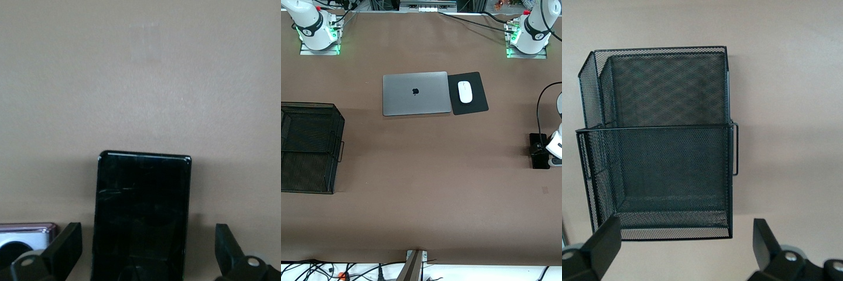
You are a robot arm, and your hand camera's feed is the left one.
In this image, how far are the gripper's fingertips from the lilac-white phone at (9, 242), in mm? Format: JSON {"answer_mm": 104}
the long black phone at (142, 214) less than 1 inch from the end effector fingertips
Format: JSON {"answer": true}
